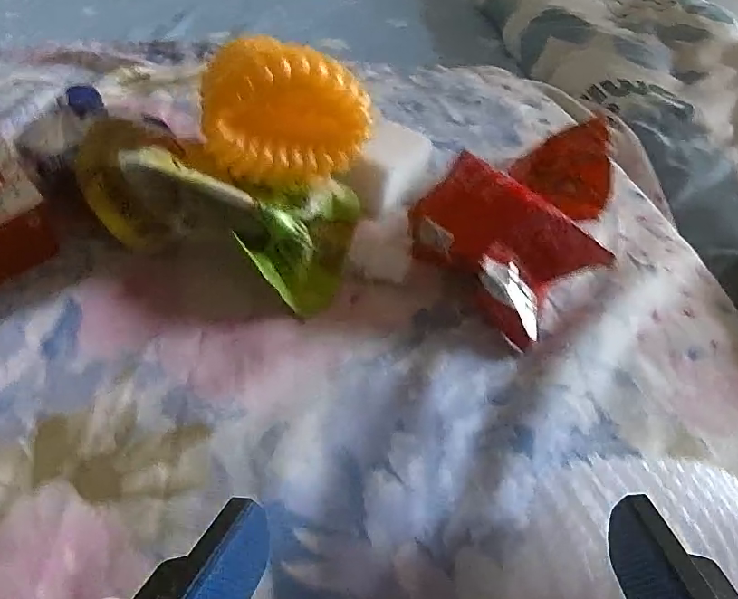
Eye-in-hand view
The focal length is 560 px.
**Question:** Locate the green wrapper and estimate the distance from the camera (cm). (Use 'unknown' if it's out of view.)
**Answer:** <296, 233>, 22 centimeters

**Question:** What distance is the surface at <478, 227> from the camera at? [cm] Round it. Just the number.
**Answer:** 22

**Question:** At which pixel can you see a red wrapper, and how far away, in cm? (Use 'unknown' if it's out of view.)
**Answer:** <504, 233>, 22 centimeters

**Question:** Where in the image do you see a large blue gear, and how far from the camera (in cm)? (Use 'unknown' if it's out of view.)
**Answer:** unknown

**Question:** Need depth of the blue-patterned duvet at <686, 61> from the camera. [cm] Round it. Just the number. (Use 'unknown' if it's out of view.)
**Answer:** 57

**Question:** Distance from the surface at <382, 61> to the surface at <727, 48>? [cm] Round it. Just the number.
**Answer:** 52

